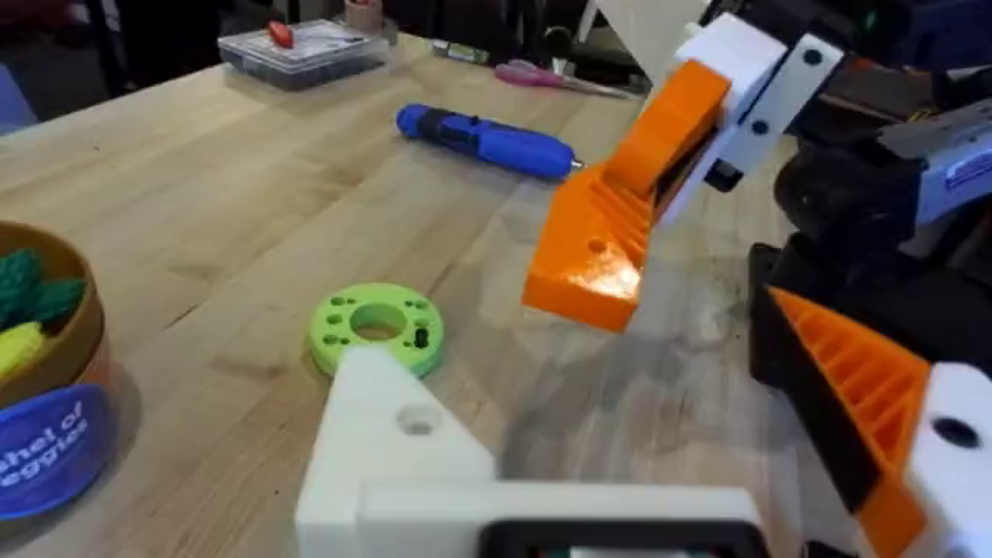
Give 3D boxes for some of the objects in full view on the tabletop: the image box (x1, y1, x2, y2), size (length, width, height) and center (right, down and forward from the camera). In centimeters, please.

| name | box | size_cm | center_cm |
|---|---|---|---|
| green plastic ring | [308, 284, 445, 378] | [8.5, 7.4, 2.1] | [-7.9, 3.8, 38.3] |

